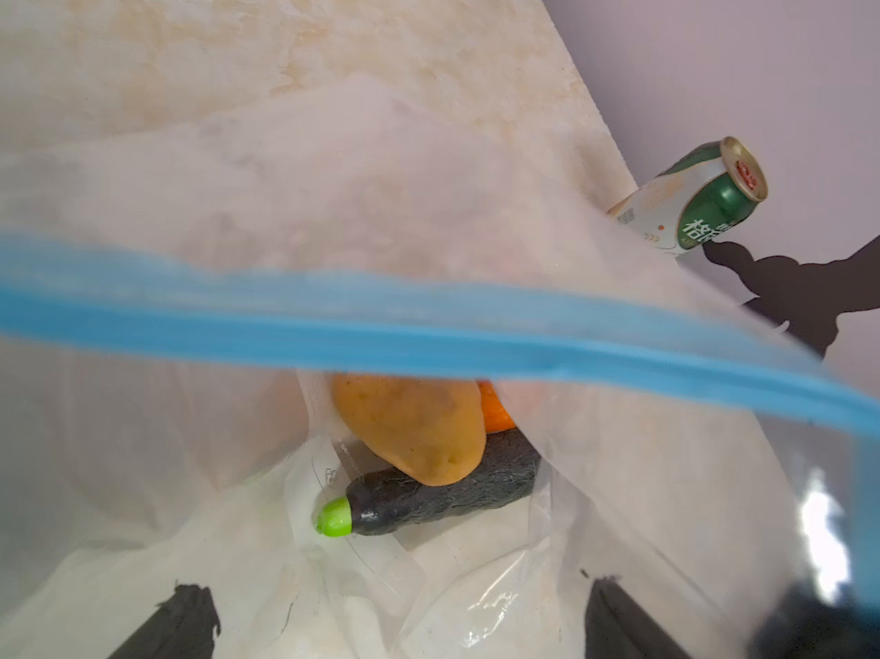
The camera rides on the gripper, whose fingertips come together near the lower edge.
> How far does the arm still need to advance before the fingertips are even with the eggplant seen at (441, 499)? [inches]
5 in
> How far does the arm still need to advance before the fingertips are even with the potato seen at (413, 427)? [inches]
5 in
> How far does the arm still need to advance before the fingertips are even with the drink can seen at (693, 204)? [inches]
12 in
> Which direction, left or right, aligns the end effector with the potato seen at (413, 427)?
right
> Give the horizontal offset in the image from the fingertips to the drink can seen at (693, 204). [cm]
24 cm right
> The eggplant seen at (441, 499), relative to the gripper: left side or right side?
right
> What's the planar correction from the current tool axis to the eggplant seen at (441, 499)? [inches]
1 in right, 3 in down
